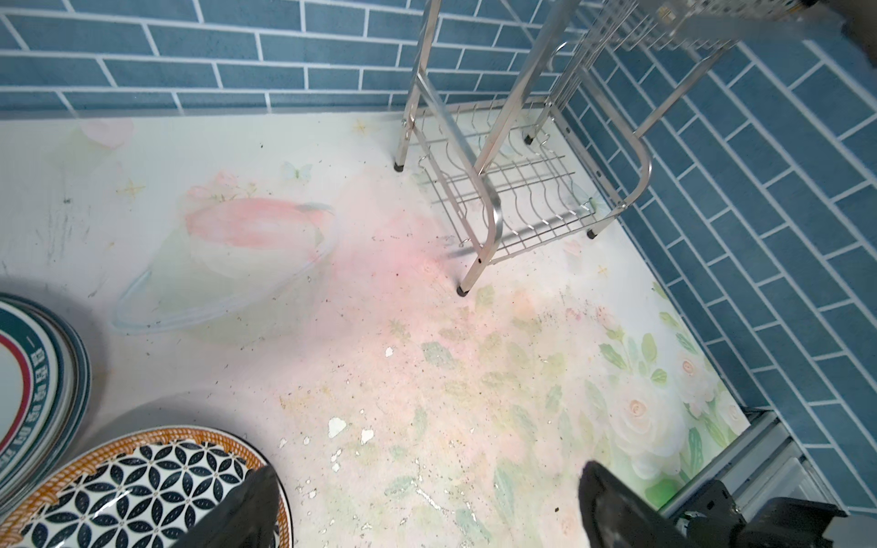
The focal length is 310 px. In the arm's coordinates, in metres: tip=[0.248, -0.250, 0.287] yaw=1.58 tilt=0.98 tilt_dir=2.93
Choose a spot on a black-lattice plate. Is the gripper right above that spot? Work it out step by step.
Black-lattice plate: at (119, 484)
Where the gripper would land: (350, 464)
Offset right in the picture ≈ -0.190 m
Offset up in the picture ≈ -0.012 m
Picture right, in the arm's axes = (cos(yaw), sin(yaw)) = (cos(1.58), sin(1.58)) = (-0.009, 1.000)
Picture up, in the arm's axes = (-sin(yaw), cos(yaw)) = (-1.000, -0.009)
Move = offset right × picture right + offset up × picture up = -0.190 × (-0.009, 1.000) + (-0.012) × (-1.000, -0.009) = (0.014, -0.190) m
Goal = tip + move = (0.248, -0.250) + (0.014, -0.190) = (0.262, -0.440) m
Length of the move = √(0.014² + (-0.190)²) = 0.191 m
Lined up (within 0.02 m)? 0.191 ≥ 0.02, so no
